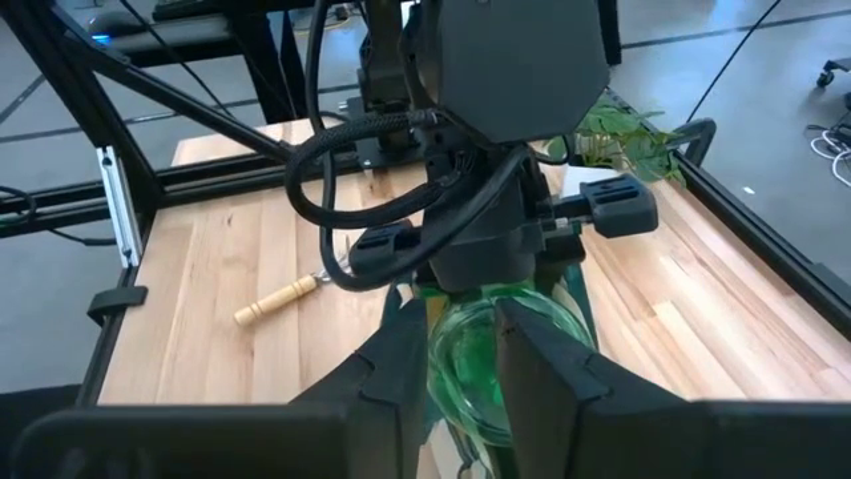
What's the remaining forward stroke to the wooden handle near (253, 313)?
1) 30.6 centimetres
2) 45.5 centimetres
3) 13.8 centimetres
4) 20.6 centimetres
1)
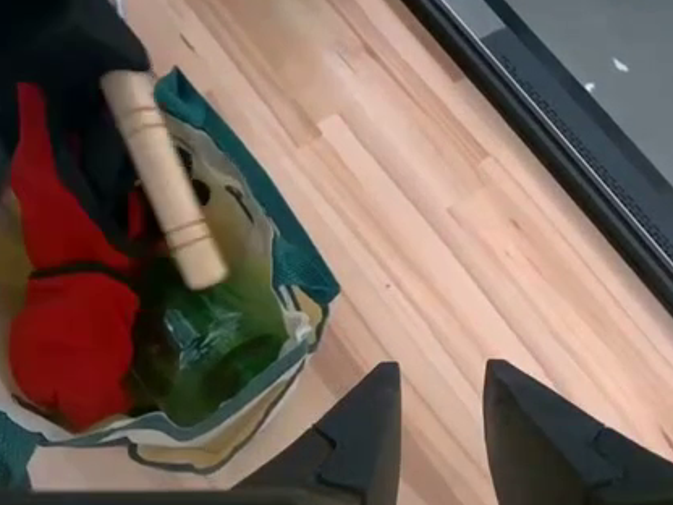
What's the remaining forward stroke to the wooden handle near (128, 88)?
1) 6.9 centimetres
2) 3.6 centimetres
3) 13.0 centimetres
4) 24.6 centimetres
3)
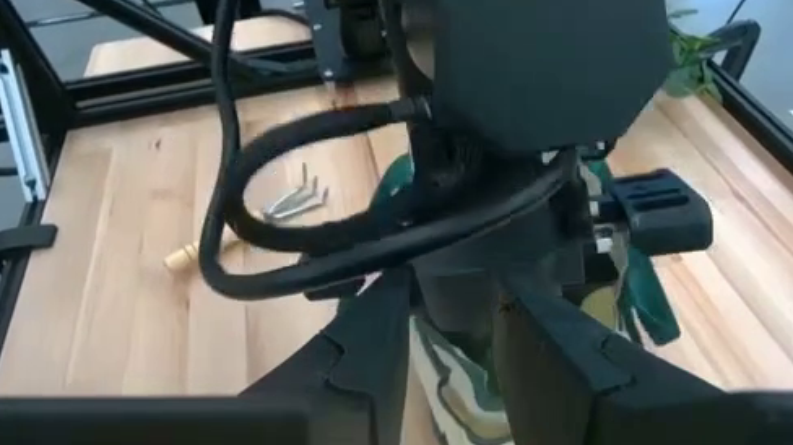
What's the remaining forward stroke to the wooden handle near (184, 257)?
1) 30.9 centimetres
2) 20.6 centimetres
1)
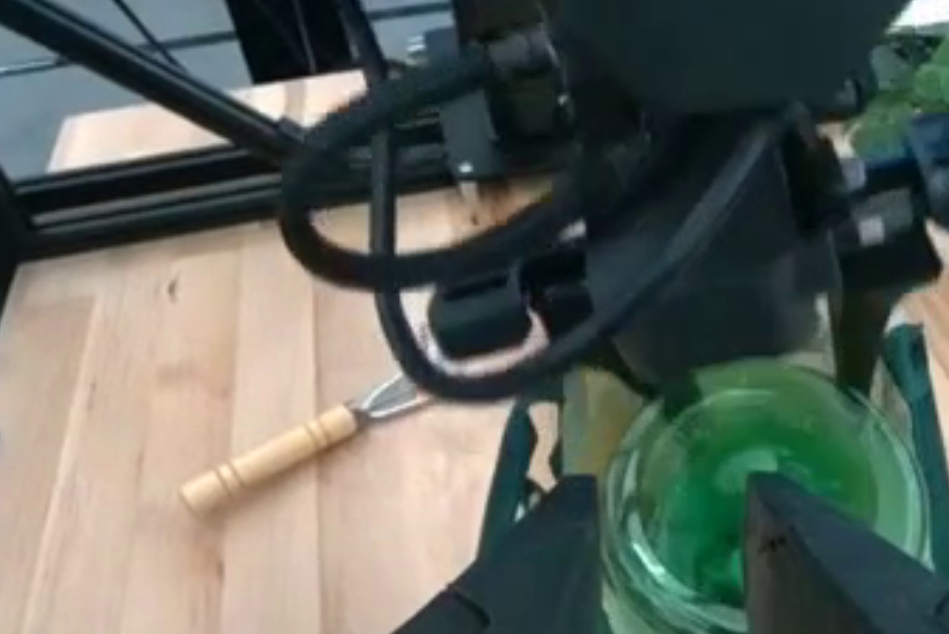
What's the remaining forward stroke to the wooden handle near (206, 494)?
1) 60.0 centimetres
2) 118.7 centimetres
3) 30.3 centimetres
3)
